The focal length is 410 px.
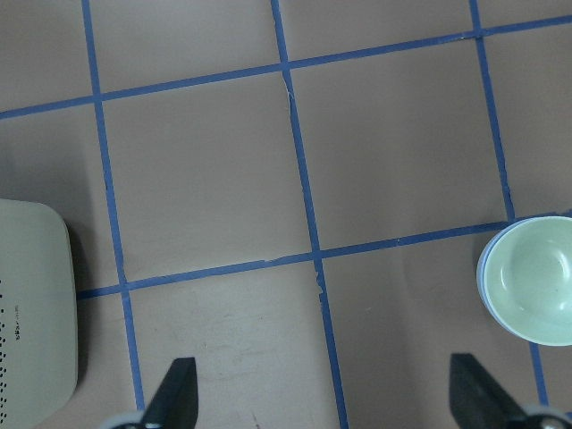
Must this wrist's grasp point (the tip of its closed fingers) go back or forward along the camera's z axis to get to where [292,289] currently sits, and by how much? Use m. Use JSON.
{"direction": "forward", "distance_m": 0.346}

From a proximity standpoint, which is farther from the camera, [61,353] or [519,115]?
[519,115]

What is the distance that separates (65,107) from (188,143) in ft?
0.534

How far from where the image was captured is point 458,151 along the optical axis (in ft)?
1.672

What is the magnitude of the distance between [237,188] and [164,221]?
10.0cm

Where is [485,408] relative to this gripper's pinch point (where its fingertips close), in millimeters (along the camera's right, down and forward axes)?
(44, -2, -42)

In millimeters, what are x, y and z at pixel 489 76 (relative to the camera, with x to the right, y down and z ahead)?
(249, -173, 512)

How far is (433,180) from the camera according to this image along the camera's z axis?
509 millimetres

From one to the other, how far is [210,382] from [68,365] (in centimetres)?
16.3

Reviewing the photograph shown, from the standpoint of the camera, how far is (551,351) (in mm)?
500

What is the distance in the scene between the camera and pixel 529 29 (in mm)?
513

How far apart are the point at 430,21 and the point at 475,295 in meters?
0.344

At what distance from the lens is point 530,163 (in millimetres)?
508

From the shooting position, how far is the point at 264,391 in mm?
502

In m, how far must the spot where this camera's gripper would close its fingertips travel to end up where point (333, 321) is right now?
0.353

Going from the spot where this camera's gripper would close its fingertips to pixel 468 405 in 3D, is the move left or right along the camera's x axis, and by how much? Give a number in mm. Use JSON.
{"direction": "right", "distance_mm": 44}

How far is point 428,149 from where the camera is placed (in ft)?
1.674

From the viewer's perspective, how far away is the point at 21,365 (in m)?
0.394

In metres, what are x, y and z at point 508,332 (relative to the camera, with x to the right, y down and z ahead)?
(0.266, 0.141, 0.501)

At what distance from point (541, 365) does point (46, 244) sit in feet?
1.944

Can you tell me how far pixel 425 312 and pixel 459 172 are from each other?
0.579ft

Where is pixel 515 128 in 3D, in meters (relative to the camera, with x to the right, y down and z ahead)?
(0.279, -0.108, 0.509)

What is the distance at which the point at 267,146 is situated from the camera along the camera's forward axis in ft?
1.688
